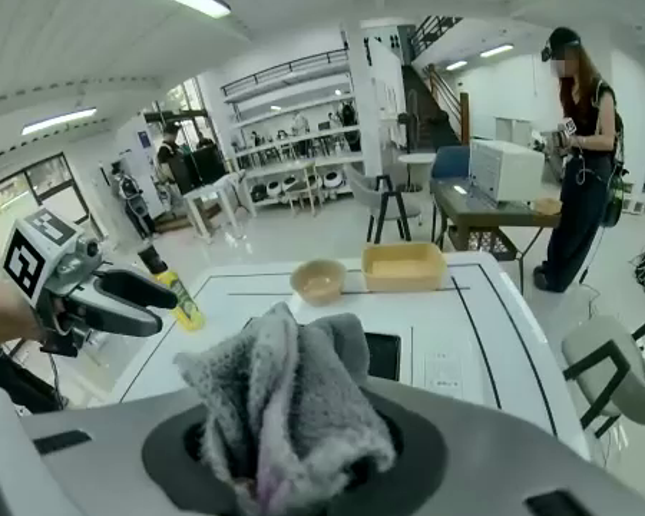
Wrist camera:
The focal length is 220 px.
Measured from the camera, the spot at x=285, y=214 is 3.3 meters away.
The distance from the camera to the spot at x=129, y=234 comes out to 3.7 meters.
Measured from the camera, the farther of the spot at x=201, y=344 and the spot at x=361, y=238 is the spot at x=361, y=238.
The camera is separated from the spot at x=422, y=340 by 0.3 meters.
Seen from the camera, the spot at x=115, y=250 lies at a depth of 3.4 meters.
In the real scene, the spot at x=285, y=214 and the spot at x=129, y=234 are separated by 3.7 meters, point to point.
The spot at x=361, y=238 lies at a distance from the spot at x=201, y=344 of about 2.1 meters.
